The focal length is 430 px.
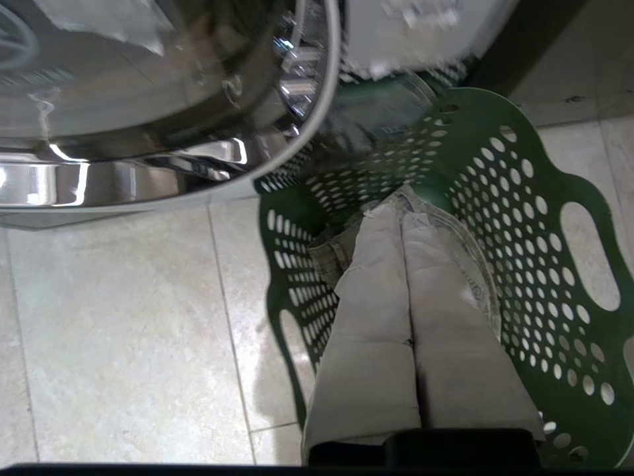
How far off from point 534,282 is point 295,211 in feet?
0.955

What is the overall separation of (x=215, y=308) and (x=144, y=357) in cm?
13.8

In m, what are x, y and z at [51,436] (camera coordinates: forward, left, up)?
(0.715, 0.419, -0.314)

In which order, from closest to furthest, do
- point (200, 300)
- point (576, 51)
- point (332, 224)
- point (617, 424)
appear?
point (617, 424)
point (576, 51)
point (332, 224)
point (200, 300)

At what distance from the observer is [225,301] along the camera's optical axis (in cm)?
71.1

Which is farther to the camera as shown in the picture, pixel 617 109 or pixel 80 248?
pixel 80 248

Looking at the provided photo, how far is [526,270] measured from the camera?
489mm

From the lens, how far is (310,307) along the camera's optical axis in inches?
18.13

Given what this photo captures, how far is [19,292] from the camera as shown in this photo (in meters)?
0.743

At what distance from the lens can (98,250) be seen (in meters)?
0.738

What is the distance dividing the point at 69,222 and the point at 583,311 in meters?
0.726

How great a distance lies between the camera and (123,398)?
71.1 cm

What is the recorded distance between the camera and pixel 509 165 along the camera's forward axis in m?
0.451

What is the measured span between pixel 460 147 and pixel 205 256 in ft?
1.437

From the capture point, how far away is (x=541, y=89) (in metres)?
0.509

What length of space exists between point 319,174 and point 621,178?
529mm

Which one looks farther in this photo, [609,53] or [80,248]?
[80,248]

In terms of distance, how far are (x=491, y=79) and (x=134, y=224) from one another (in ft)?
1.926

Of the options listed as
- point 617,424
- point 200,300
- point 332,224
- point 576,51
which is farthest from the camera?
point 200,300

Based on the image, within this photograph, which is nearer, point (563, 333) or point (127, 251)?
point (563, 333)

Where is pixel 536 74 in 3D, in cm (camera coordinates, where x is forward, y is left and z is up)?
(46.6, -25.1, 18.8)

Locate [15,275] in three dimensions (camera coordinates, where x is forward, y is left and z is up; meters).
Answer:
(0.747, 0.490, -0.061)

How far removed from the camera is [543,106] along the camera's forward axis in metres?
0.563
